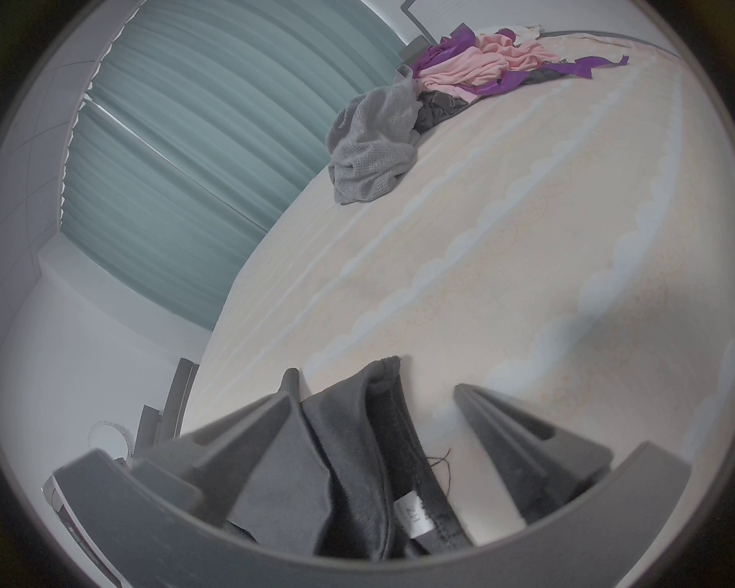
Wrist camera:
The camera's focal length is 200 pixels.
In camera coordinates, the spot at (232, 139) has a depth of 96.0 cm.
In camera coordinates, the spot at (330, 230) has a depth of 28.9 cm.
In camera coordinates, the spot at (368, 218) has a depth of 22.1 cm.
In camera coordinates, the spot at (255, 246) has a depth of 152.6 cm.
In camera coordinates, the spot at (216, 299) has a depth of 185.1 cm.
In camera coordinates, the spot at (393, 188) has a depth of 21.8 cm.
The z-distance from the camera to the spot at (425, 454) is 7.3 cm.
